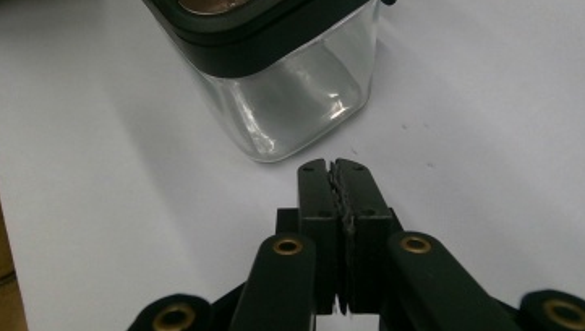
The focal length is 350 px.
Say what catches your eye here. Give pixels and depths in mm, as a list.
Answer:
- tabletop (508,116): 164 mm

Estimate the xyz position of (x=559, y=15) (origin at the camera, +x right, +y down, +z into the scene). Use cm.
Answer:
(14.5, -8.1, 18.5)

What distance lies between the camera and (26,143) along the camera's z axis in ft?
0.634

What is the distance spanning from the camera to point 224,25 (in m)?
0.093

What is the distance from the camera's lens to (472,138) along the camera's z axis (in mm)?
162

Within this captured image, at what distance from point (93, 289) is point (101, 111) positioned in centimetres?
9.6

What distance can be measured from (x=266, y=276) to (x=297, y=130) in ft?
0.331

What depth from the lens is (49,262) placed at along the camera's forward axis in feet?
0.534

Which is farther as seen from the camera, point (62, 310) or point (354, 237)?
point (62, 310)

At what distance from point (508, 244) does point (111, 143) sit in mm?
194

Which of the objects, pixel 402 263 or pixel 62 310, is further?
pixel 62 310

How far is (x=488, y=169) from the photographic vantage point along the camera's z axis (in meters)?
0.155

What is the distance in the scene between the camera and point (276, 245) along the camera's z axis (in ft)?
0.231

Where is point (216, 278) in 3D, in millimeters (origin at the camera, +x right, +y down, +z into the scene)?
(-32, 48, 150)

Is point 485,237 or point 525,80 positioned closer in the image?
point 485,237

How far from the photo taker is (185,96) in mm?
194

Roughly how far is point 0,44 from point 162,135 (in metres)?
0.142

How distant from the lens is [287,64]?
4.97 inches
